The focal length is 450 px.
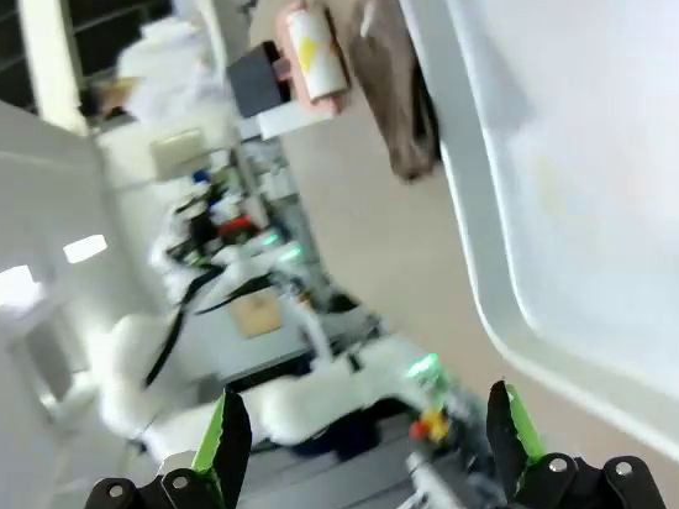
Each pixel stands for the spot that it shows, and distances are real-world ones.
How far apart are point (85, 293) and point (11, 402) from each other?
6.172ft

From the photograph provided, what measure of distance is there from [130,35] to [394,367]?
18.267 ft

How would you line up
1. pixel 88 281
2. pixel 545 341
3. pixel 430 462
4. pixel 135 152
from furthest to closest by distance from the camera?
1. pixel 135 152
2. pixel 88 281
3. pixel 430 462
4. pixel 545 341

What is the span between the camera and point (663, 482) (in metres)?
0.197

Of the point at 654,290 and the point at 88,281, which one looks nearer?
the point at 654,290

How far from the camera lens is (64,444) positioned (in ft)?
7.589

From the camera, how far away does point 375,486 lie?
10.743 ft

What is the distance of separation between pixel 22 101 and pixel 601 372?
6.145 meters

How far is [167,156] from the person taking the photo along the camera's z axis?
205.82 inches

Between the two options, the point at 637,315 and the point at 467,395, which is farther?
the point at 467,395

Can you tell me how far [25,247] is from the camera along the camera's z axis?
284.4 centimetres

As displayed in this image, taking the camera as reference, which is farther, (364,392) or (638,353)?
(364,392)

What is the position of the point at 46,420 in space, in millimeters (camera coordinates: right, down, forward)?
(-1822, 1014, 2242)

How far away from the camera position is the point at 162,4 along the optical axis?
15.503 feet

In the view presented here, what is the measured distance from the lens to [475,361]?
17.02 inches

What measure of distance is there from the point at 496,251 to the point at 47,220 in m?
4.111

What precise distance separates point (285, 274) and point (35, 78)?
4655 millimetres

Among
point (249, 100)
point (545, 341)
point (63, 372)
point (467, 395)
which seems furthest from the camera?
point (63, 372)

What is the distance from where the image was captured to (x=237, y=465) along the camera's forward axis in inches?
4.28

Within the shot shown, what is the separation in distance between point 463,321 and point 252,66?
1.300 ft

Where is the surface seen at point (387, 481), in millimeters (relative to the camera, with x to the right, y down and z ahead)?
(373, 1803, 3275)

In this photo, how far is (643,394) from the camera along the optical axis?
0.635 feet

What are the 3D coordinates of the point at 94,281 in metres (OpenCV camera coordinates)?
(-2.454, 0.255, 4.061)
